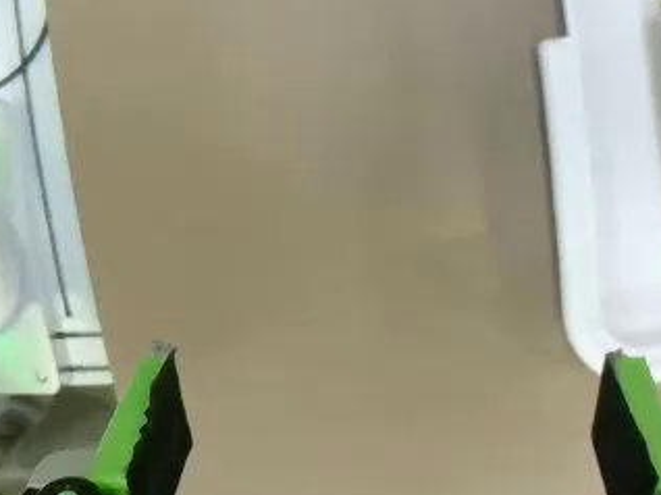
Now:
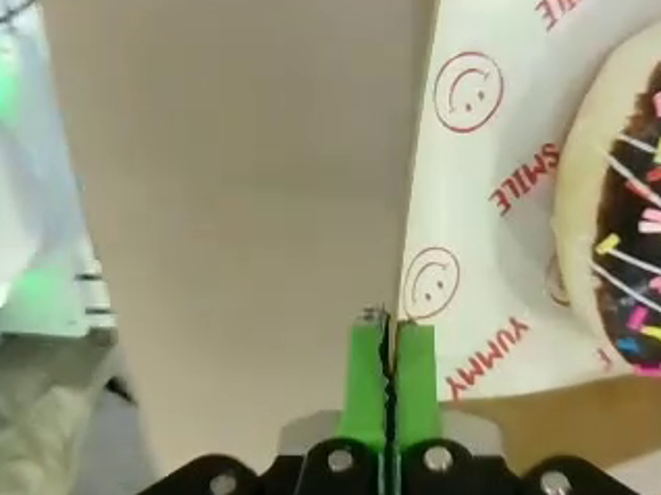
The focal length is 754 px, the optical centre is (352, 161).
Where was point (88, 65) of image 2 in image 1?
[93, 99]
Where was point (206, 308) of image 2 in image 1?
[193, 317]
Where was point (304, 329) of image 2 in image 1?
[282, 330]
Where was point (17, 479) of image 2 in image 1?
out of view
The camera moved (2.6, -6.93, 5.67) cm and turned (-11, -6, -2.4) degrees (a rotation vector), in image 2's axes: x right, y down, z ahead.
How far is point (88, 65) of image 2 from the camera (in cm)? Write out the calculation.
Match in image 1: (93, 99)
Lens distortion: too large to triangulate
Depth by eye ≈ 33.3 cm
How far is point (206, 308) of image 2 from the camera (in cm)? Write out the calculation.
Match in image 1: (193, 317)
Lens distortion: small
With the camera's turn undone = (193, 317) rotated by (11, 6, 2.4) degrees = (273, 164)
Parallax in y = 164 − 308 = -144 px
Pixels from centre = 164 − 161 = 3 px
Depth = (focal length × move down − pixels from centre × move ahead) / parallax = (754 × (-6.93) − 3 × 5.67) / (-144) = (-5225.22 − 17.01) / (-144) = -5242.23 / (-144) = 36.4 cm
